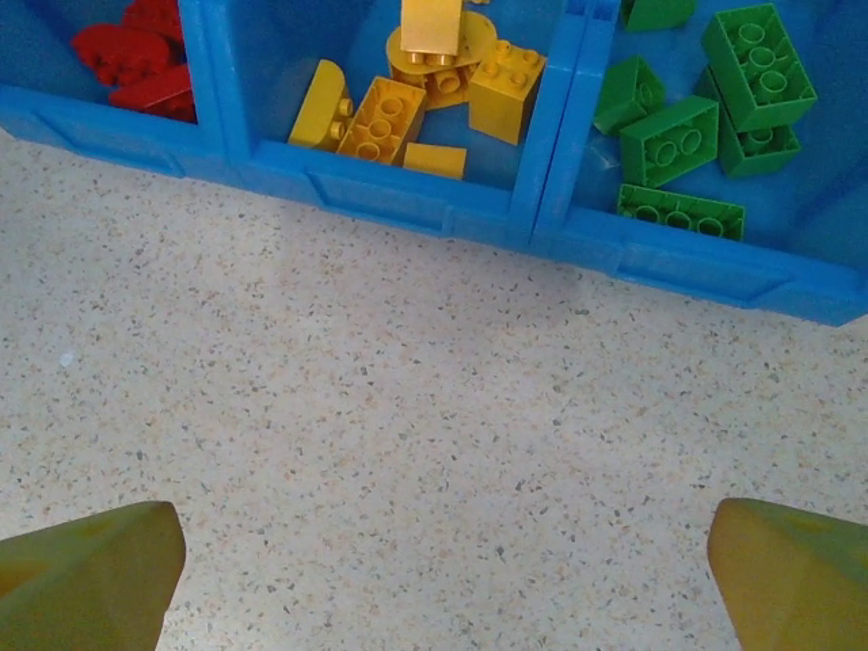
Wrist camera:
[request] gripper has to go left to reach the yellow brick at (x=505, y=84)?
A) No
B) Yes
[reply] A
[request] How far would the fingers have to move in a straight line to touch the yellow lego at (x=327, y=109)?
A) 48.7 centimeters
B) 25.7 centimeters
C) 13.5 centimeters
[reply] B
[request] I'd like to know the vertical offset, gripper frame, from my fingers' line to the yellow brick at (x=505, y=84).
A) 6.5 centimeters down
B) 6.5 centimeters up
[reply] B
